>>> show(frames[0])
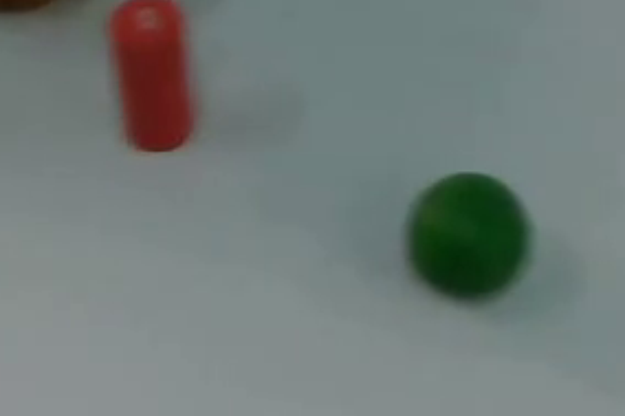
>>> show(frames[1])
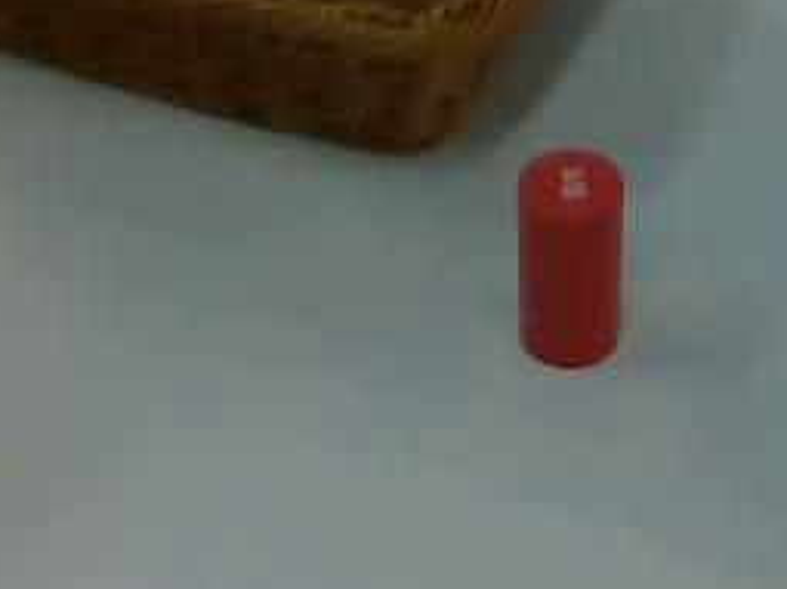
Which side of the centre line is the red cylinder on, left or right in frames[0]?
left

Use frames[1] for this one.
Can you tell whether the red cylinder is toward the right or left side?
right

